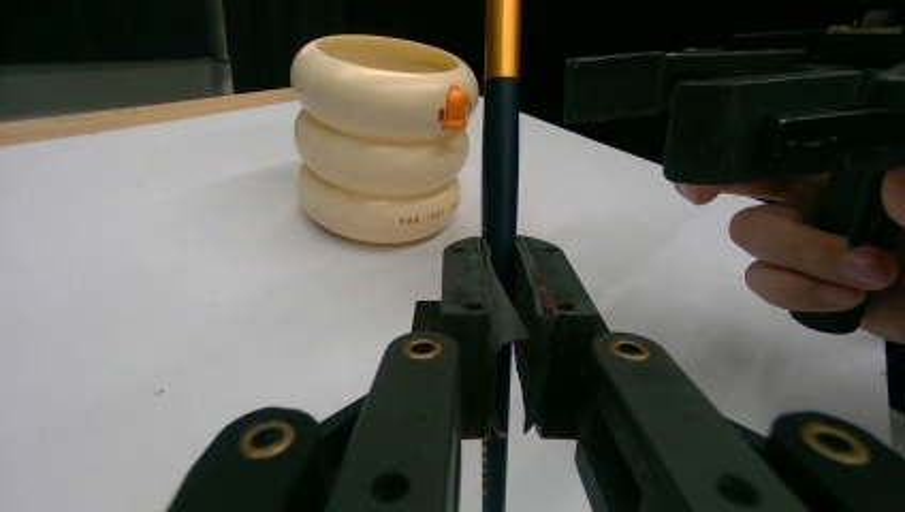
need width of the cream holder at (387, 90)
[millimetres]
96 millimetres.
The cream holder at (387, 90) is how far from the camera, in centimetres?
22.2 centimetres.
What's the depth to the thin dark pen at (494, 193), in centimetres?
9.0 centimetres.
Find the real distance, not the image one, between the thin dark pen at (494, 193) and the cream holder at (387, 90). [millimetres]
153 millimetres.
